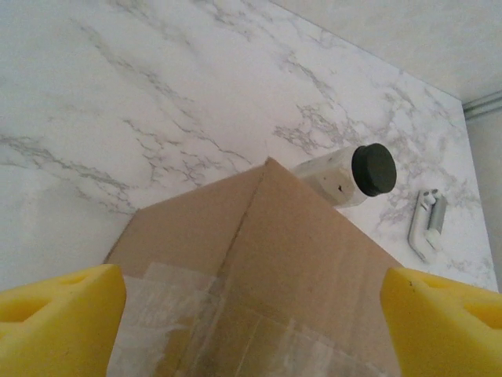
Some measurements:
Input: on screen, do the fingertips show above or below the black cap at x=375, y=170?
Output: below
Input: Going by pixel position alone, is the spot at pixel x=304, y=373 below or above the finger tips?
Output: below
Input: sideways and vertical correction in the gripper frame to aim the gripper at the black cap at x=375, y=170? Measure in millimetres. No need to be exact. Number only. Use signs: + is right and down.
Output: [95, 34]
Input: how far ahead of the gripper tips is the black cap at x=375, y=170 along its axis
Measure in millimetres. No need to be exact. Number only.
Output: 150
